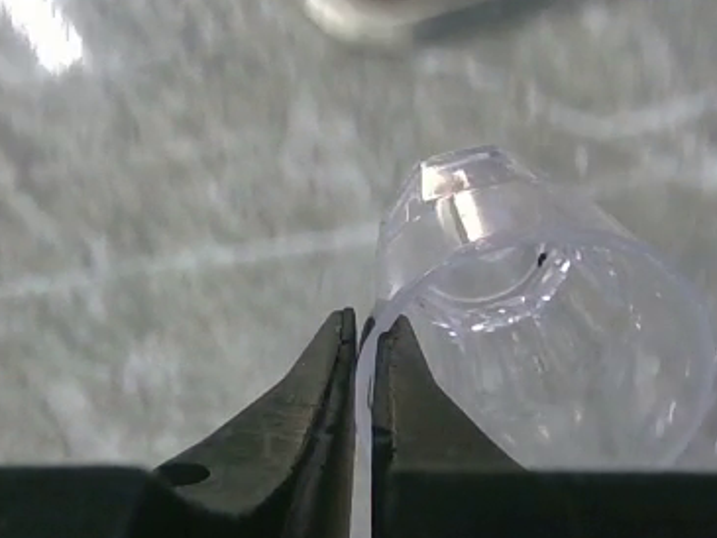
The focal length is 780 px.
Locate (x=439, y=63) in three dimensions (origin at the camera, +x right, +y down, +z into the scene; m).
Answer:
(0.028, -0.072, 0.267)

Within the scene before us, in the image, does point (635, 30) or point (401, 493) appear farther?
point (635, 30)

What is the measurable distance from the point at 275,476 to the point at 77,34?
0.231m

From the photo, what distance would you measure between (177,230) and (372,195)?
0.072 m

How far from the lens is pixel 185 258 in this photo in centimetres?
28.7

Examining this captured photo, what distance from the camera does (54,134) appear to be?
0.273 metres

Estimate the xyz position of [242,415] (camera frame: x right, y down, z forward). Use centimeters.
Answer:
(-1.4, 1.7, 9.4)

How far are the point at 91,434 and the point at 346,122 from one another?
0.517 ft

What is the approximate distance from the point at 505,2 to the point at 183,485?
22.5 centimetres

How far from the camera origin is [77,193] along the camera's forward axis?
0.280m

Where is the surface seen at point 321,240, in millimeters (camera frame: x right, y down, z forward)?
(-13, -11, 286)

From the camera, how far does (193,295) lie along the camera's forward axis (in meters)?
0.292

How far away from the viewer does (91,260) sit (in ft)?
0.942

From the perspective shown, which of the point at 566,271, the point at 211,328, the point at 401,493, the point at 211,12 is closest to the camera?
the point at 401,493

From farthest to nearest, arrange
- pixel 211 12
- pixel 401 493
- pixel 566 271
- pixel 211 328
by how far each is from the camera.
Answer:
pixel 211 328 → pixel 211 12 → pixel 566 271 → pixel 401 493

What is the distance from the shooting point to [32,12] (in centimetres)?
26.0

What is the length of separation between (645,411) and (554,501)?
7.96 inches

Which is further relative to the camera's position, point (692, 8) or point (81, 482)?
point (692, 8)

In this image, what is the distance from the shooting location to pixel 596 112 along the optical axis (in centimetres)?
27.2

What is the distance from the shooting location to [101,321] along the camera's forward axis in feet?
0.966

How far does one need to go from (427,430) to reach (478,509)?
0.056 meters

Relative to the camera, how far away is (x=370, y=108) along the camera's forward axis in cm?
27.1

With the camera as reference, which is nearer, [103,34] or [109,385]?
[103,34]
